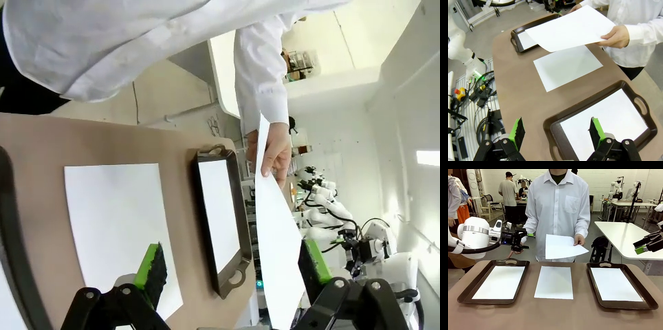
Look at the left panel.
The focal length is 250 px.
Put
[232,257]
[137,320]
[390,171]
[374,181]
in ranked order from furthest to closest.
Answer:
[374,181] → [390,171] → [232,257] → [137,320]

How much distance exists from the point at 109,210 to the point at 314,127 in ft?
16.99

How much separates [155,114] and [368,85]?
136.16 inches

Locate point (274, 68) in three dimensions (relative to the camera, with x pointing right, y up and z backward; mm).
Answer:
(102, 182, -426)

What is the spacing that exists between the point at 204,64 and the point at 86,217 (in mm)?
2985

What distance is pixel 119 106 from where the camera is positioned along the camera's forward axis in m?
1.62

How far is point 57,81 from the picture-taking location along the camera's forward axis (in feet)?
1.15

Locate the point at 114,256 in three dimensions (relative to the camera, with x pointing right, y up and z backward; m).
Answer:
(-0.153, -0.133, -0.329)

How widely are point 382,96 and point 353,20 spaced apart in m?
2.05

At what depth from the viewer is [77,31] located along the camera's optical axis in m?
0.27

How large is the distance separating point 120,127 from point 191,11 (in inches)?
8.57

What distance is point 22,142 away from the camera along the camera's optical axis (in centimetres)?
22.3

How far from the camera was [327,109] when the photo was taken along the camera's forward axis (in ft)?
15.69

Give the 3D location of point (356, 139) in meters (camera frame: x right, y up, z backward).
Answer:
(2.888, 0.580, -4.636)

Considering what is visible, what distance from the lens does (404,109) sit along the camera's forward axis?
2.71 metres

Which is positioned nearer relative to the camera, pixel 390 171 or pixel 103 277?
pixel 103 277

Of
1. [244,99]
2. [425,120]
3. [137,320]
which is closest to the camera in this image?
[137,320]

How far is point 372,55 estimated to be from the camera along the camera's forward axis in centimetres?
399.2

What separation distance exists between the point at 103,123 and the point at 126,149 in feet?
0.20

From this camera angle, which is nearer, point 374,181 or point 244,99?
point 244,99

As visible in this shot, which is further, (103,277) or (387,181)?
(387,181)

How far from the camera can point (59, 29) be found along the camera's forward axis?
0.859 ft

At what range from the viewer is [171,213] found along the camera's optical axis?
0.48 meters
